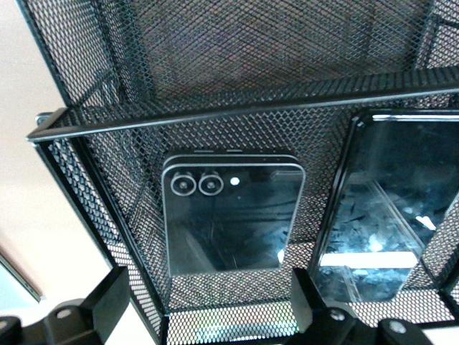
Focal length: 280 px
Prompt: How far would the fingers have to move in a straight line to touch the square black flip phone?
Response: 48 mm

